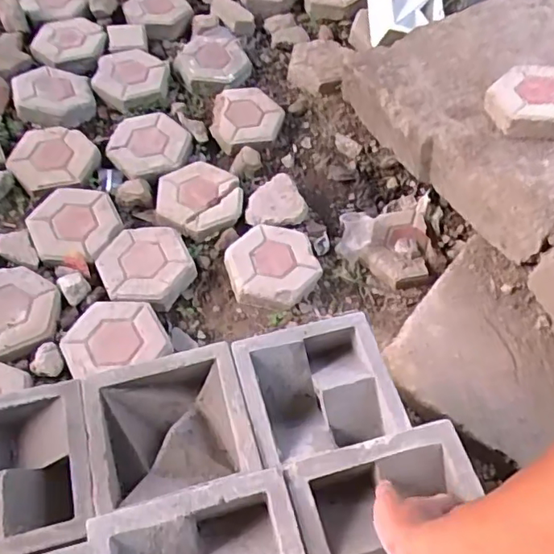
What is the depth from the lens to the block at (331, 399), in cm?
76.4
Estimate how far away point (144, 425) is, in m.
0.685
